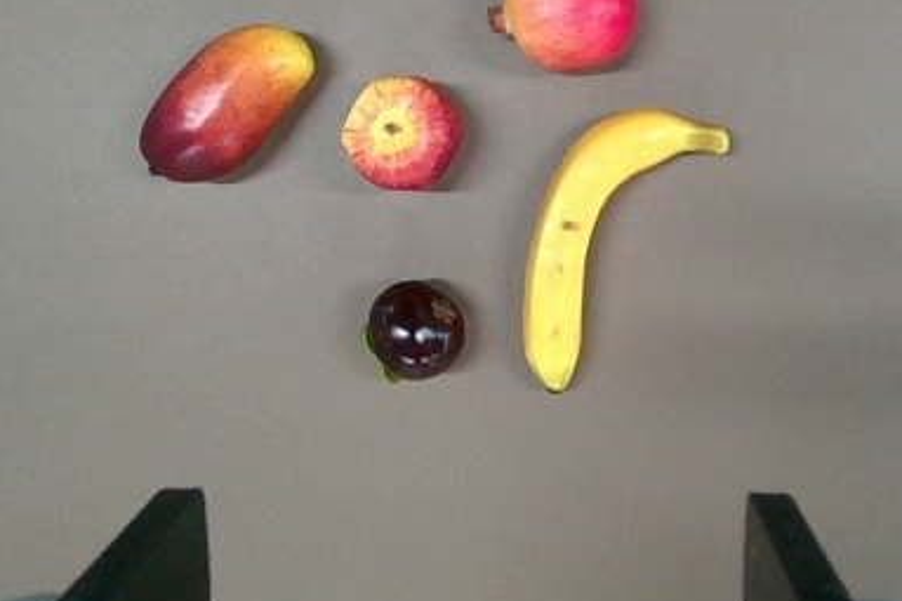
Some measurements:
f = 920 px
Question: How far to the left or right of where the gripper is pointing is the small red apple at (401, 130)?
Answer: About 6.6 cm left, I think.

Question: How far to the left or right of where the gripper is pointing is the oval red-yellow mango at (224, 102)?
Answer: About 17.3 cm left, I think.

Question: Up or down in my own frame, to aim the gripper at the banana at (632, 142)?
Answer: Move the gripper up.

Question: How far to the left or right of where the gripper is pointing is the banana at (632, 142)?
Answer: About 6.9 cm right, I think.

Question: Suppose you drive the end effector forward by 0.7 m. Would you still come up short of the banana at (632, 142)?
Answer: No.

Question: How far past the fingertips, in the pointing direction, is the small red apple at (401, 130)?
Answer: The small red apple at (401, 130): 36.9 cm.

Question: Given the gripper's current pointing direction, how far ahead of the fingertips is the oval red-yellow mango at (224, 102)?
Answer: Looks like 38.5 cm.

